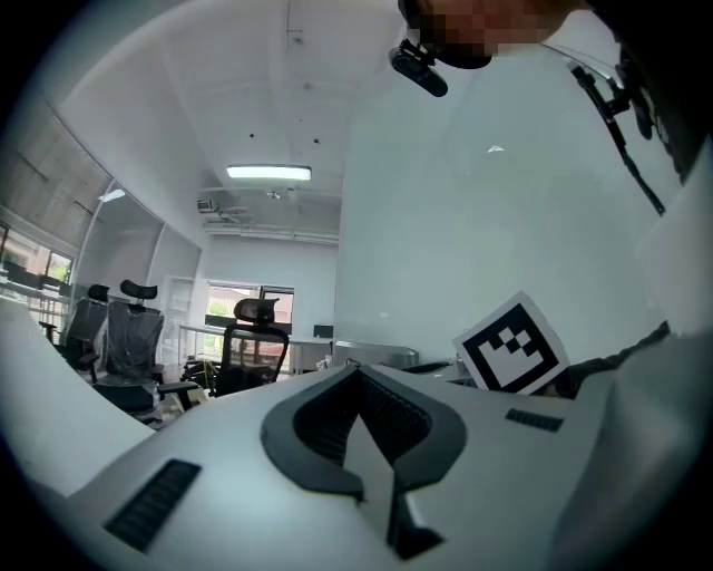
depth of the spot at pixel x=252, y=247
No need to be exact. Don't use digits.

Twelve feet.

Say the depth of the spot at pixel x=308, y=234. No need to be exact. Don't use digits.

Twelve feet.

Tell me how far into the scene the spot at pixel x=330, y=215 sits, measured from the camera. No need to be exact. Don't use digits.

Thirteen feet.

For this image, determine the depth of the spot at pixel x=238, y=212. No need to be exact. Don't use digits.

Ten feet.

Depth-wise, which is further back, the spot at pixel x=269, y=211 or the spot at pixel x=246, y=145?

The spot at pixel x=269, y=211.

Estimate the true distance between the spot at pixel x=238, y=212 and the spot at pixel x=308, y=234. No need to be exact. Don't use digits.

Six feet.

From the spot at pixel x=252, y=247, how far is the spot at pixel x=246, y=145? No need to be exact. Don't use digits.

Seven feet.

